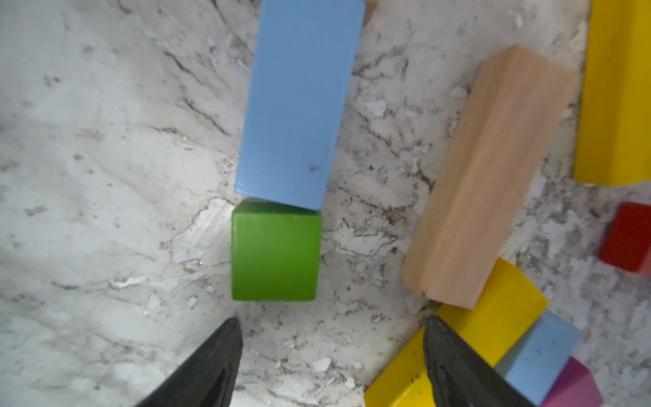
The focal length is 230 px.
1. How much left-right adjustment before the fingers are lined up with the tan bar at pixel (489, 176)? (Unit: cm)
Just about 6 cm right.
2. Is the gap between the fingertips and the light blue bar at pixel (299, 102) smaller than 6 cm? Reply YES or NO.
NO
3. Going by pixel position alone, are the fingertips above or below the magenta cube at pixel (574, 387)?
The fingertips appear above the magenta cube at pixel (574, 387) in the image.
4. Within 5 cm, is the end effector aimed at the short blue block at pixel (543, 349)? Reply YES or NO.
NO
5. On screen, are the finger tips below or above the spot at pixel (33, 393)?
In the image, the finger tips are above the spot at pixel (33, 393).
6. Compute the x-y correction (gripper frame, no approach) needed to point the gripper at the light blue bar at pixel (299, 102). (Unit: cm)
Go 1 cm left and 8 cm up.
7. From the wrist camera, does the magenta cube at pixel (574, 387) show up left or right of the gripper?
Hmm, right.
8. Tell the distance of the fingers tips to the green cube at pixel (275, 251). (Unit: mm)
43 mm in a straight line.
